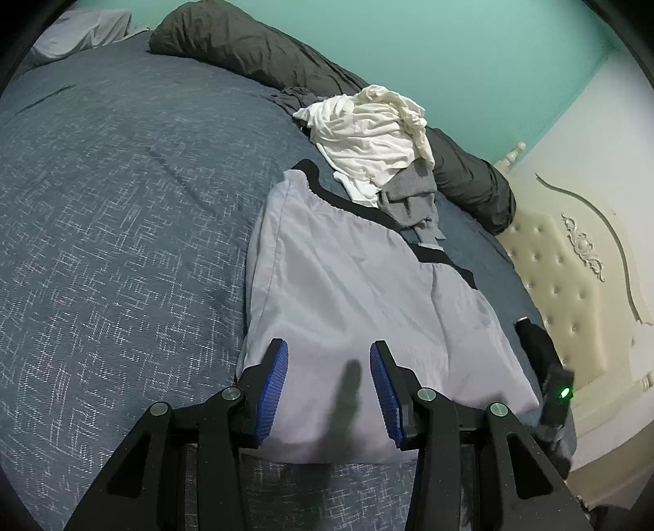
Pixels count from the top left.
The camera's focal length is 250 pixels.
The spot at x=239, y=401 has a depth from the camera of 7.2 cm.
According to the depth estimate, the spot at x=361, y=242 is 27.6 cm from the camera.
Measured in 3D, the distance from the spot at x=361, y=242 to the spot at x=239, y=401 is 22.8 cm.
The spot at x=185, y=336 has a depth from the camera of 14.9 cm.
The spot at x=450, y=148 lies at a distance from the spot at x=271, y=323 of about 118.5 cm.
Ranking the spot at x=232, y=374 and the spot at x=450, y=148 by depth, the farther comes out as the spot at x=450, y=148.
